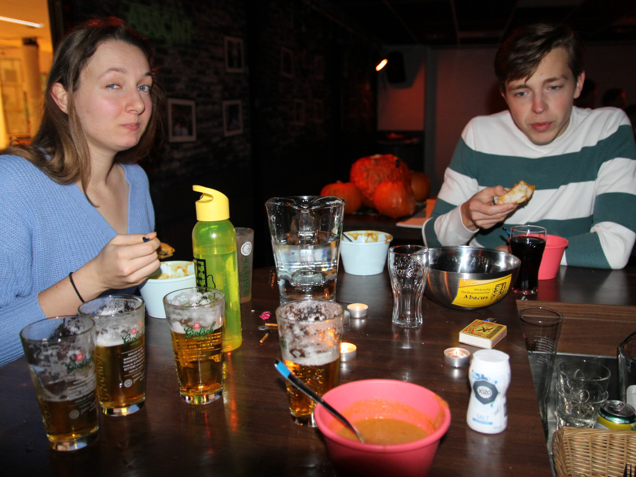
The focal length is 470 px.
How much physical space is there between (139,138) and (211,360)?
1.04m

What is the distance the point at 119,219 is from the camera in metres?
1.71

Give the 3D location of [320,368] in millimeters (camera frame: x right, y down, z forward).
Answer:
(5, 219, 794)

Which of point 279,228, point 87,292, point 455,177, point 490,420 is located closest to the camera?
point 490,420

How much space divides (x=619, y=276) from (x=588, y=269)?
0.34ft

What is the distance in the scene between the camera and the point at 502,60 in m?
1.91

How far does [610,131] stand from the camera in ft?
6.41

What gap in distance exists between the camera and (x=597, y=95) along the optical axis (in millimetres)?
9197

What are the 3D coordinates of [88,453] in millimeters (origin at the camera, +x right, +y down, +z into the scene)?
(-351, 329, 730)

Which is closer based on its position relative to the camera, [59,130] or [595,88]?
[59,130]

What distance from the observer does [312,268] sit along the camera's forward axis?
4.40 feet

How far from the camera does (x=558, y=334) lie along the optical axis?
49.4 inches

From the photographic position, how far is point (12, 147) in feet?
4.81

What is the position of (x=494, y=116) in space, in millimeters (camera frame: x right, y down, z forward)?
(819, -563, 2176)

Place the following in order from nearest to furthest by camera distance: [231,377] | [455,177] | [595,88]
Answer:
[231,377], [455,177], [595,88]

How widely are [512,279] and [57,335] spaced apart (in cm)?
105

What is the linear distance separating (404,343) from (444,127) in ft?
32.8

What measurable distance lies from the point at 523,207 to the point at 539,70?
1.88 ft

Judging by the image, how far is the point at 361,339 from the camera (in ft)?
3.62

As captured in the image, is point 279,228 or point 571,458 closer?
point 571,458

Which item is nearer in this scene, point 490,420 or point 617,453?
point 490,420

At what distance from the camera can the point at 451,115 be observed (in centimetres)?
1029

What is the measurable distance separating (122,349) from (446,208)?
166 cm
